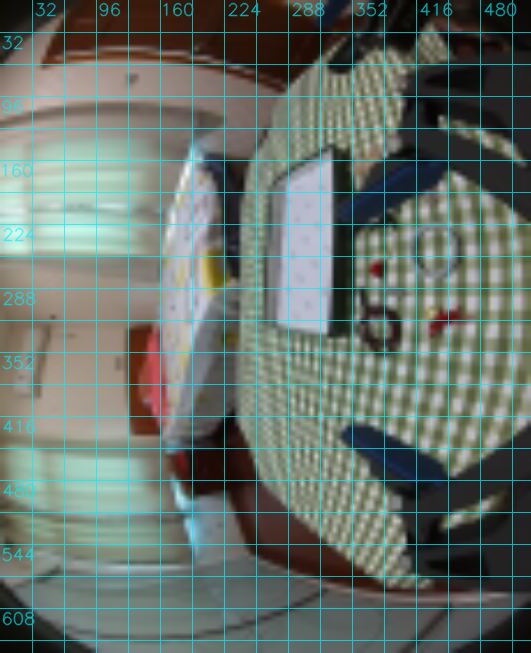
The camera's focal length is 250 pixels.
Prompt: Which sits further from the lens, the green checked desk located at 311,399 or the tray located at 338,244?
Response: The green checked desk

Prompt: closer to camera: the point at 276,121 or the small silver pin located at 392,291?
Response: The small silver pin located at 392,291

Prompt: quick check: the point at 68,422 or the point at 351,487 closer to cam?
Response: The point at 351,487

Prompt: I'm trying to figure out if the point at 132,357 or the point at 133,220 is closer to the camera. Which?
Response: The point at 133,220

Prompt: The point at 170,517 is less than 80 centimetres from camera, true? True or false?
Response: False

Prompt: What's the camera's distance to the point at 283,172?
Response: 54.1 centimetres

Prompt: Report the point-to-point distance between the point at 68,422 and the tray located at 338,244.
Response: 293.6 centimetres

